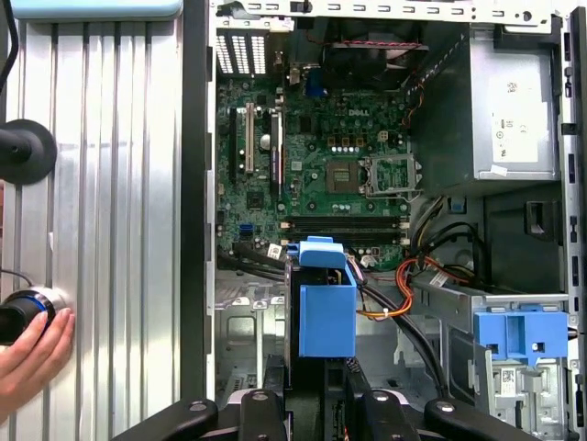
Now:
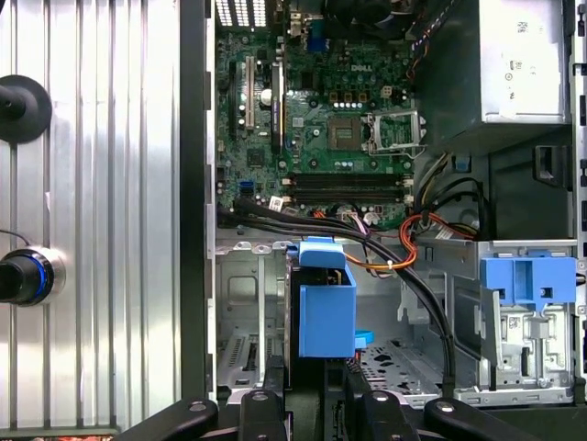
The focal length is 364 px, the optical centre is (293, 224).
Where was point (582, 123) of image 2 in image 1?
[571, 181]
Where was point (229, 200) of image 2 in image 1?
[229, 242]
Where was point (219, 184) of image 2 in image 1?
[219, 227]
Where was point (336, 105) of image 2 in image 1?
[333, 149]
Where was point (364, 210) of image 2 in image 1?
[361, 253]
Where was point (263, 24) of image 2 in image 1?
[263, 71]
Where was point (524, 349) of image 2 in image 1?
[517, 402]
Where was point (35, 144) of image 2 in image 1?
[39, 186]
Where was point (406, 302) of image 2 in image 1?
[403, 346]
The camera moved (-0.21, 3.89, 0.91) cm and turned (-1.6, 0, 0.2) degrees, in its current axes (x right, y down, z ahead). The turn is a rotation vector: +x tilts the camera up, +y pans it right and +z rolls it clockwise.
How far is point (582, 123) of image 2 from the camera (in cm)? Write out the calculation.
Match in image 1: (571, 181)
Lens distortion: small
Corrected for the turn = (571, 181) rotated by (1.6, 0, -0.2) degrees = (572, 170)
Disparity in y = 170 - 123 = 47 px
Pixels from centre = 170 - 224 = -54 px
Depth = (focal length × move down - pixels from centre × move ahead) / disparity = (364 × 3.89 - (-54) × 0.91) / 47 = (1415.96 - (-49.14)) / 47 = 1465.1 / 47 = 31.2 cm
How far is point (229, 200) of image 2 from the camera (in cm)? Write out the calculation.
Match in image 1: (229, 242)
Lens distortion: small
Corrected for the turn = (229, 242) rotated by (1.6, 0, -0.2) degrees = (229, 232)
Disparity in y = 232 - 200 = 32 px
Pixels from centre = 232 - 224 = 8 px
Depth = (focal length × move down - pixels from centre × move ahead) / disparity = (364 × 3.89 - 8 × 0.91) / 32 = (1415.96 - 7.28) / 32 = 1408.68 / 32 = 44.0 cm
